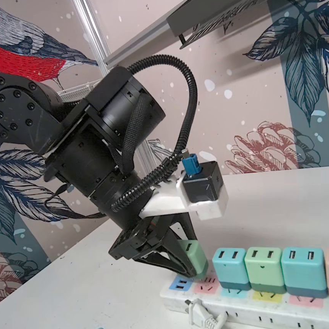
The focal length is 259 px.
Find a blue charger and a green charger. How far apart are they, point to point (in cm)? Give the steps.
Blue charger: pixel (230, 268), depth: about 31.5 cm
Green charger: pixel (262, 267), depth: about 29.4 cm
Offset in the image plane: about 3.2 cm
Depth offset = 31.5 - 29.4 = 2.1 cm
Total distance = sqrt(offset in the image plane^2 + depth offset^2) = sqrt(3.2^2 + 2.1^2) = 3.8 cm
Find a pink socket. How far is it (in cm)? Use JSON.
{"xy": [206, 287], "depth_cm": 35.4}
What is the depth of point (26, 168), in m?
0.729
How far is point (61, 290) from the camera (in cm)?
55.0
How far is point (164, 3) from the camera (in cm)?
68.8
